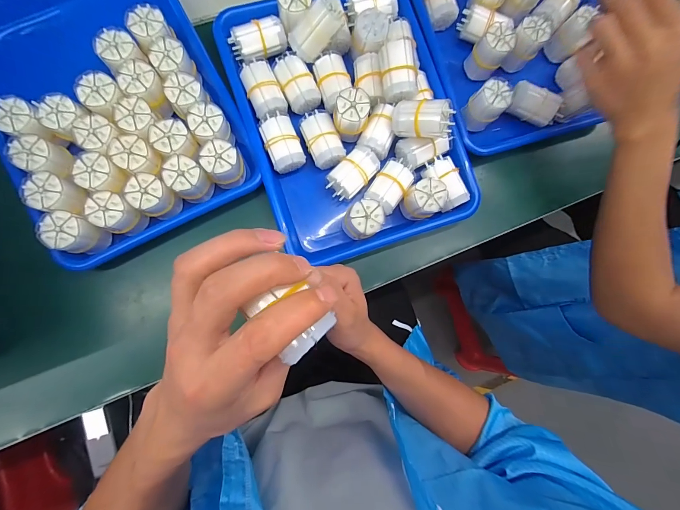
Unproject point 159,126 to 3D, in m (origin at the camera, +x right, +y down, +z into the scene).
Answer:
(-0.187, -0.133, 0.332)

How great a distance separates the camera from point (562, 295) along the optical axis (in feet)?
1.95

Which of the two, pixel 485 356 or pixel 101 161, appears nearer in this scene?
pixel 101 161

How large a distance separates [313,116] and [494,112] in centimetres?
21.3

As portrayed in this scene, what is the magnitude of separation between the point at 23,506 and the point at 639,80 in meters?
1.13

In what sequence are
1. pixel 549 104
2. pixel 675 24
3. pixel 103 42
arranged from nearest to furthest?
1. pixel 675 24
2. pixel 103 42
3. pixel 549 104

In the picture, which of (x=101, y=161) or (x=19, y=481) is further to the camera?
(x=19, y=481)

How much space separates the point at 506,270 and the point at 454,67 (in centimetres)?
41.1

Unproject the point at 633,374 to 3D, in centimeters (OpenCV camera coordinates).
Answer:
(46.3, 19.0, 50.8)

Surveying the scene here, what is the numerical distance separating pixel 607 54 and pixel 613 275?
24.1cm

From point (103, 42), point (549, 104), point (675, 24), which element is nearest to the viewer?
point (675, 24)

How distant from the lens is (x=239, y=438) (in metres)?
0.34

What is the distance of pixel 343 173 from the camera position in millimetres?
366

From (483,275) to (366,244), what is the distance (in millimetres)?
463

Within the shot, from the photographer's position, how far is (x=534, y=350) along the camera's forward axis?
2.283 ft

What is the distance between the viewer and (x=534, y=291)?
2.078 feet

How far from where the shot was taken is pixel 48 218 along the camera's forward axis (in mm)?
314

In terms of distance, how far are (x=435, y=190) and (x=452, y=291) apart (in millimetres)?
808

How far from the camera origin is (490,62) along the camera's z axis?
0.40 m

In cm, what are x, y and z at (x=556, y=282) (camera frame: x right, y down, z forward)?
(40.3, 5.2, 60.0)

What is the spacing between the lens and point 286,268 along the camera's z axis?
0.16 m

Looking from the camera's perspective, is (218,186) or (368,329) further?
(218,186)

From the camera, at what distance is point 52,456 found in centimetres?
66.0
